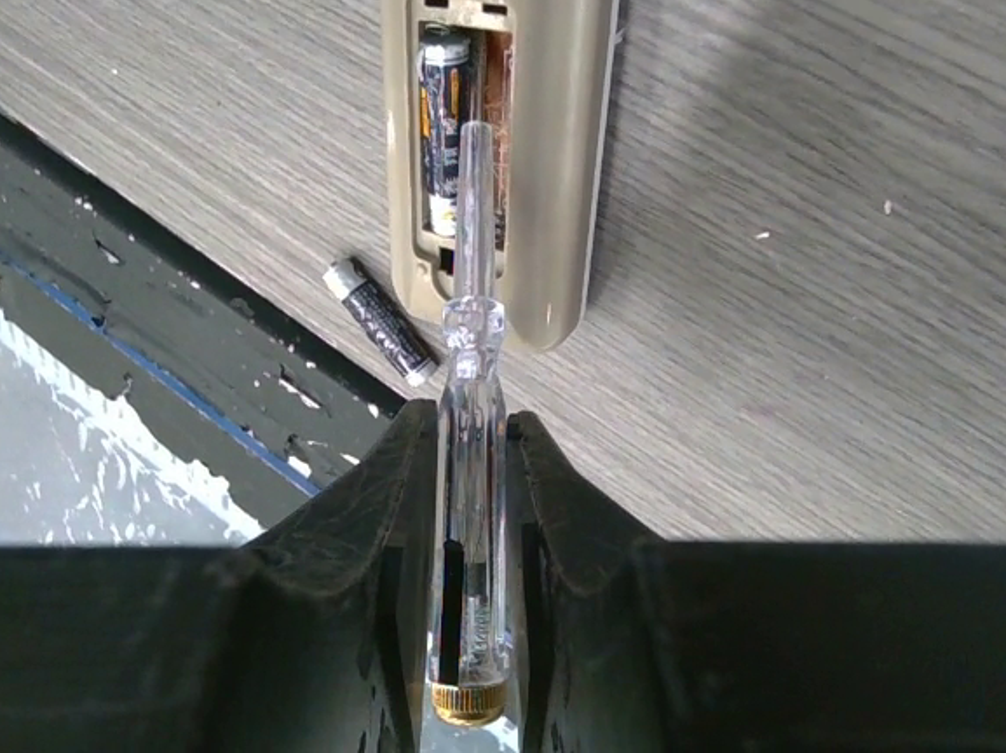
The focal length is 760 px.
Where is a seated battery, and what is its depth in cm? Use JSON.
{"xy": [445, 100], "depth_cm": 15.0}
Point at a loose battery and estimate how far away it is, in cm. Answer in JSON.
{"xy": [380, 321], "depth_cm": 21.6}
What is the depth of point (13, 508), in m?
0.503
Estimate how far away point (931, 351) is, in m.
0.147
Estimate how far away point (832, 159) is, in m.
0.140
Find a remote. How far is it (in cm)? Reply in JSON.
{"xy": [550, 248], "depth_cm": 15.9}
